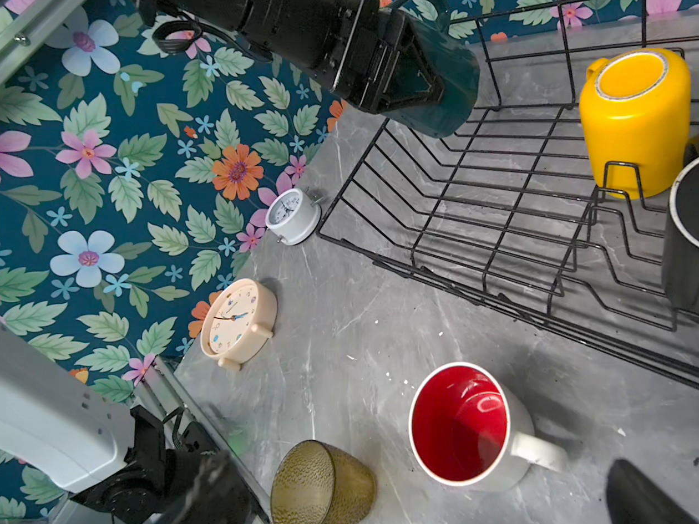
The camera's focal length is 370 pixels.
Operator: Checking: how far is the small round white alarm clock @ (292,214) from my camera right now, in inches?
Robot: That's 25.1 in.
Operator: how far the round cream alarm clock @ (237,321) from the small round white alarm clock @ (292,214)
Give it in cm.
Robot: ~17.8 cm
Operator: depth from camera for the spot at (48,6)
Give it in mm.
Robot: 580 mm or so.
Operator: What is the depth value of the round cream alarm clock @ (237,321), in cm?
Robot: It's 61.4 cm away.
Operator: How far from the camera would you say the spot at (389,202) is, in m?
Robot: 0.572 m.
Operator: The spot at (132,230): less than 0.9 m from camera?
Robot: yes
